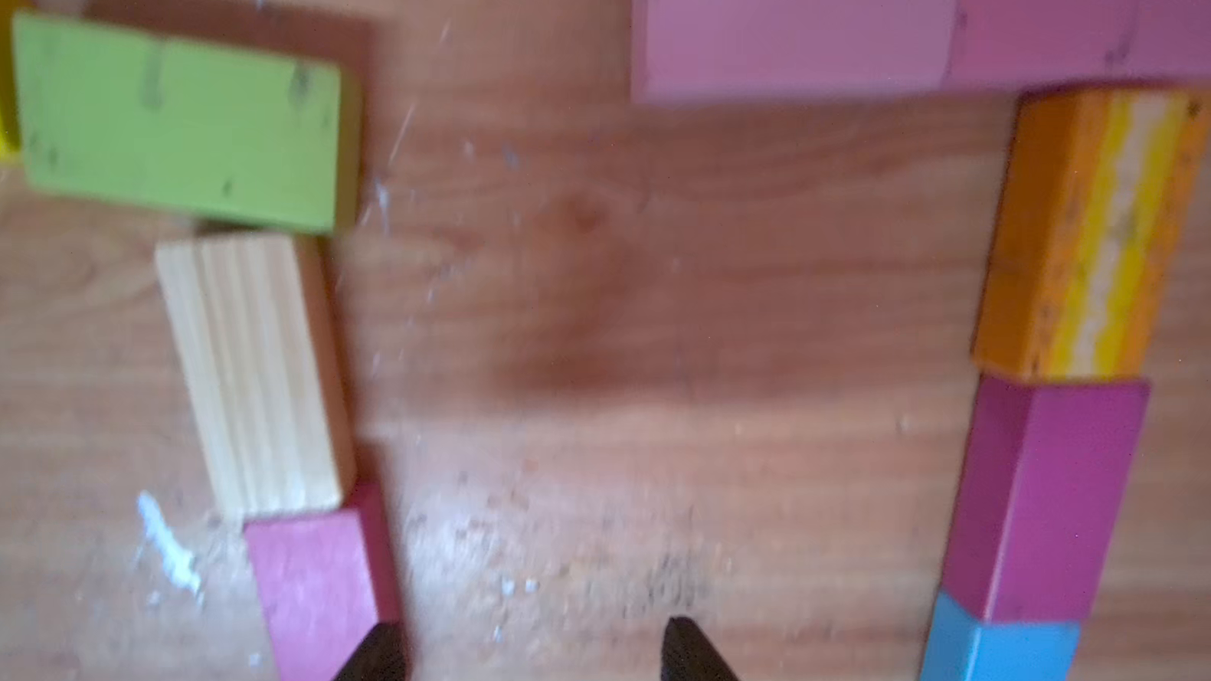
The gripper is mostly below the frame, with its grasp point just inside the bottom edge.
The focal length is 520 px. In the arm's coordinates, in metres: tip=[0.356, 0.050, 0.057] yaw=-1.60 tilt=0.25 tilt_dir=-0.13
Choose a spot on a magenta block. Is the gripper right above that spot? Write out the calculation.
Magenta block: pixel (1041, 495)
Spot straight below the gripper: (536, 525)
Gap right in the image ≈ 0.121 m
Gap up in the image ≈ 0.014 m
Image right, in the arm's axes = (cos(yaw), sin(yaw)) = (cos(-1.60), sin(-1.60)) = (-0.029, -1.000)
Image up, in the arm's axes = (-sin(yaw), cos(yaw)) = (1.000, -0.029)
Move = gap right × image right + gap up × image up = 0.121 × (-0.029, -1.000) + 0.014 × (1.000, -0.029) = (0.010, -0.121) m
New position = tip + move = (0.356, 0.050) + (0.010, -0.121) = (0.366, -0.071) m
Distance to move = √(0.010² + (-0.121)²) = 0.121 m
Lined up (within 0.02 m)? 0.121 ≥ 0.02, so no
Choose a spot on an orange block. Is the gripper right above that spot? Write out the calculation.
Orange block: pixel (1089, 234)
Spot straight below the gripper: (536, 525)
Gap right in the image ≈ 0.116 m
Gap up in the image ≈ 0.070 m
Image right, in the arm's axes = (cos(yaw), sin(yaw)) = (cos(-1.60), sin(-1.60)) = (-0.029, -1.000)
Image up, in the arm's axes = (-sin(yaw), cos(yaw)) = (1.000, -0.029)
Move = gap right × image right + gap up × image up = 0.116 × (-0.029, -1.000) + 0.070 × (1.000, -0.029) = (0.067, -0.118) m
New position = tip + move = (0.356, 0.050) + (0.067, -0.118) = (0.423, -0.068) m
Distance to move = √(0.067² + (-0.118)²) = 0.136 m
Lined up (within 0.02 m)? 0.136 ≥ 0.02, so no
